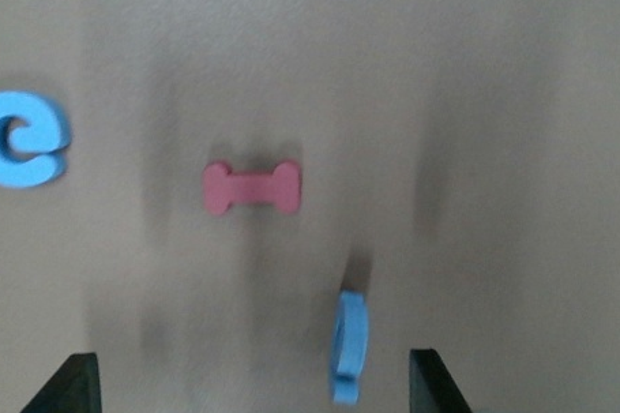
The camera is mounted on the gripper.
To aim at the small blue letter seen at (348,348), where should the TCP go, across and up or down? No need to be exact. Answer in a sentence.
Move 3 centimetres right and 0 centimetres up to align with the small blue letter seen at (348,348).
